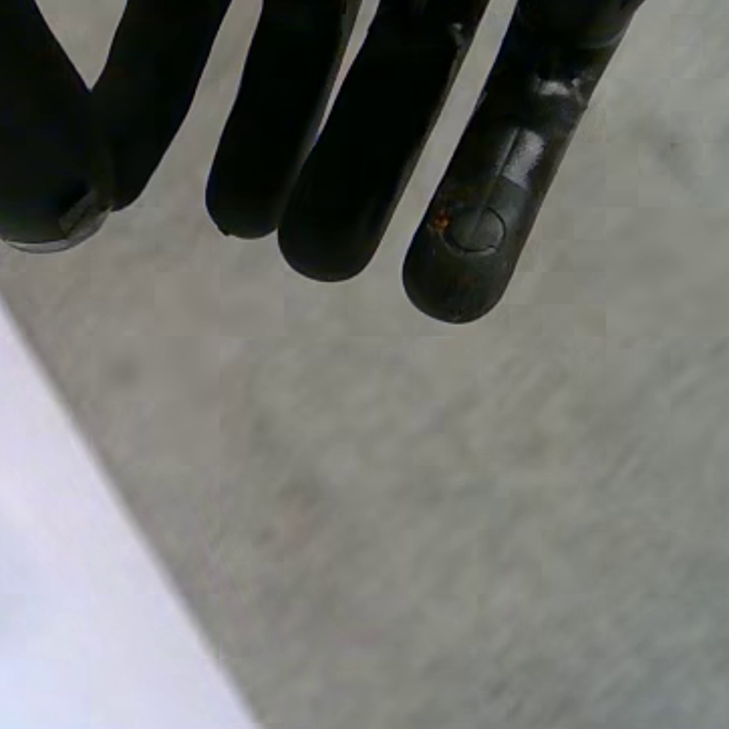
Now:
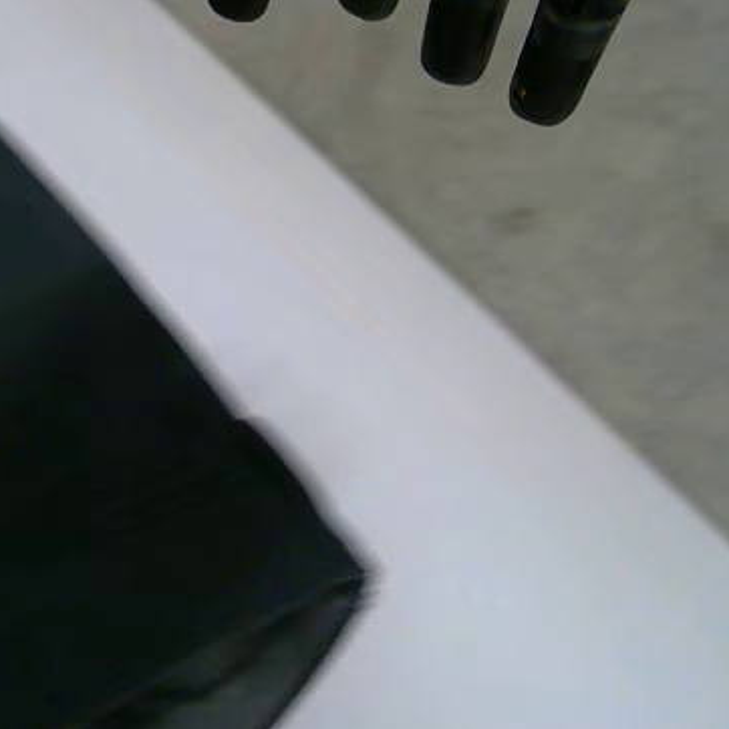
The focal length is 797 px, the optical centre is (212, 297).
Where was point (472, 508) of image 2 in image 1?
[3, 611]
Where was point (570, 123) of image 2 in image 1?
[178, 310]
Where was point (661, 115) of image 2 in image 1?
[239, 324]
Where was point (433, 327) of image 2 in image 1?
[29, 449]
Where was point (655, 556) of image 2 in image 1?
[152, 670]
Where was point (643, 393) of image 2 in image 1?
[186, 535]
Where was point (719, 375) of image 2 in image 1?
[240, 531]
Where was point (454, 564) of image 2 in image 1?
out of view
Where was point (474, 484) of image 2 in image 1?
[12, 590]
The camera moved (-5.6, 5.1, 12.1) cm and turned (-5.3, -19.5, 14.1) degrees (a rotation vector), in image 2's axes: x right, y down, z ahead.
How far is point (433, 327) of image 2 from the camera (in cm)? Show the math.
Match in image 1: (29, 449)
Lens distortion: small
Without the rotation = (29, 449) rotated by (5.3, 19.5, -14.1) degrees = (334, 378)
Disparity in x = 334 − 433 = -99 px
Pixels from centre = 334 − 212 = 122 px
Depth = (focal length × move right − pixels from centre × move ahead) / disparity = (797 × (-5.6) − 122 × 12.1) / (-99) = (-4463.2 − 1476.2) / (-99) = -5939.4 / (-99) = 60.0 cm
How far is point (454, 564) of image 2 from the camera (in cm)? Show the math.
Match in image 1: out of view, so can't triangulate
Depth ≈ 45.3 cm
